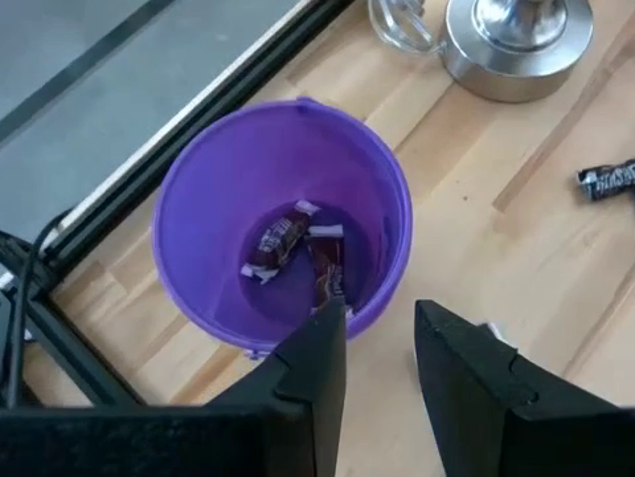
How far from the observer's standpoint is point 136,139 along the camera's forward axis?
1402 mm

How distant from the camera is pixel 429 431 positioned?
0.997 ft

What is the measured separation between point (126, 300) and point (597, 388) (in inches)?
14.61

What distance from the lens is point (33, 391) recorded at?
0.34 metres

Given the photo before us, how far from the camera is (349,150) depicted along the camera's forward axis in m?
0.28

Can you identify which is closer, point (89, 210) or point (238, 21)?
point (89, 210)

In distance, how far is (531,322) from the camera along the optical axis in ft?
1.04

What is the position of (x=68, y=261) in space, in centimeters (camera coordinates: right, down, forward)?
(-20.5, 1.9, 36.3)

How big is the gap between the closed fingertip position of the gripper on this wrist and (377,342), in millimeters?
228

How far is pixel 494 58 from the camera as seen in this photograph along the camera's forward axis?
351 mm

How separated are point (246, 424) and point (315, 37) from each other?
0.43m

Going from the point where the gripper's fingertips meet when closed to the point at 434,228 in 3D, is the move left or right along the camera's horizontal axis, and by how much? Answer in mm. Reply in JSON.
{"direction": "right", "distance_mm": 80}

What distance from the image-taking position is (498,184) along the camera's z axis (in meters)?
0.35

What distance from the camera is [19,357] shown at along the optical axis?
293 mm

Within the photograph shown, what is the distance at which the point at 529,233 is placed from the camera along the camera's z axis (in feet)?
1.11

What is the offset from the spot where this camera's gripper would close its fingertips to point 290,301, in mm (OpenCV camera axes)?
(-37, 29, 229)

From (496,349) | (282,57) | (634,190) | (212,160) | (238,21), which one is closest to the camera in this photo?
(496,349)

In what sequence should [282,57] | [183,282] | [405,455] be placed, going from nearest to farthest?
[183,282] → [405,455] → [282,57]

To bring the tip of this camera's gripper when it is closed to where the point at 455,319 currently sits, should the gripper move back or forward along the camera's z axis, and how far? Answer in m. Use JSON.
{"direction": "back", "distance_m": 0.018}

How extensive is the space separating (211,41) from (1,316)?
137.4 cm

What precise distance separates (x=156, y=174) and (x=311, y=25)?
199 mm

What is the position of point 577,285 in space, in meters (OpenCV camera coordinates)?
(0.204, 0.037, 0.322)

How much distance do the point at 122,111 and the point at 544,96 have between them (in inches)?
55.11

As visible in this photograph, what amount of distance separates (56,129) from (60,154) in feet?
0.34

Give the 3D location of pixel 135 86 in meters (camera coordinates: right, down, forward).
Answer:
(-0.609, -0.509, 1.474)

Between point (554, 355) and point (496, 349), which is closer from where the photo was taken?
point (496, 349)

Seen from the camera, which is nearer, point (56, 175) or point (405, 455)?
point (405, 455)
